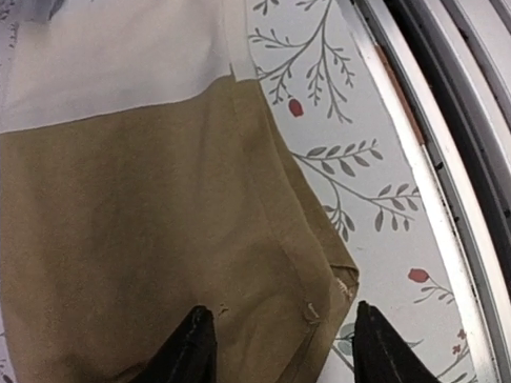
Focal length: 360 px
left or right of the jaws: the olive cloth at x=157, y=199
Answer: Confirmed: left.
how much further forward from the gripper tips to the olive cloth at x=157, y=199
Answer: 54 mm.
